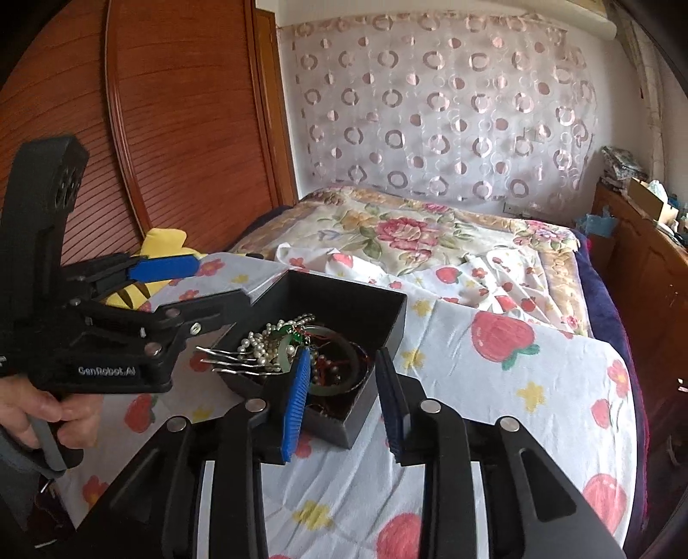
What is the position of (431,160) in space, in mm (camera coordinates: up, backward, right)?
(942, -1681, 644)

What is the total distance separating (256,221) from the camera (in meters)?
1.176

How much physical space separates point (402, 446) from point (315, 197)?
1353mm

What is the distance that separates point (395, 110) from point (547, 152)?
1.127 meters

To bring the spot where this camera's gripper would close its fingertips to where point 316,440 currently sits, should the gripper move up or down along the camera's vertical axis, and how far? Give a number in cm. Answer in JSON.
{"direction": "down", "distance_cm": 8.2}

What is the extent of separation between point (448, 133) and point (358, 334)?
1832 millimetres

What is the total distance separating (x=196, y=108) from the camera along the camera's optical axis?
706mm

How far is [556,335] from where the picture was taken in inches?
8.91

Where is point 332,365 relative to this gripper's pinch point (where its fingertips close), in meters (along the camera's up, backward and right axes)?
(-0.031, -0.100, -0.010)

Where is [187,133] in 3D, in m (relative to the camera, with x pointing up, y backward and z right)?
(0.575, -0.720, -0.567)

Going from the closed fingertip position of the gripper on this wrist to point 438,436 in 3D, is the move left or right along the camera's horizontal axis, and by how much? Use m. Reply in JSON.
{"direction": "right", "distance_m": 0.026}

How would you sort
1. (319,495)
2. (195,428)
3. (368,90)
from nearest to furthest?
(195,428), (319,495), (368,90)

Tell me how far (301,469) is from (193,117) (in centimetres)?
108.4

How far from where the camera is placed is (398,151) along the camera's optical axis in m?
1.738

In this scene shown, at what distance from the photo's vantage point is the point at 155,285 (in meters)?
0.576

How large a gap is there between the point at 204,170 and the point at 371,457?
1062mm

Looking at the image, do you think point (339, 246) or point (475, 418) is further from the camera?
point (339, 246)

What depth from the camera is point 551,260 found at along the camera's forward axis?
30.23 inches

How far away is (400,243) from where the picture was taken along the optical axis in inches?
37.02

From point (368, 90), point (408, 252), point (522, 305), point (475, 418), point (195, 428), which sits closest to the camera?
point (195, 428)

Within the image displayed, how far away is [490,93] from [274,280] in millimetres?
1864

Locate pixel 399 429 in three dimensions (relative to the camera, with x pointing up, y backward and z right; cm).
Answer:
(-4.3, -7.2, 1.8)

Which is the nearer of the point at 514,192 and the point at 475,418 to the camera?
the point at 475,418

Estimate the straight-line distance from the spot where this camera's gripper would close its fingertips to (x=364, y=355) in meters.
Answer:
0.105

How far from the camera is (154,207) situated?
69.7 cm

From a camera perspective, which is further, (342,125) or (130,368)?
(342,125)

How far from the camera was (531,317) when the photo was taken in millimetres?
498
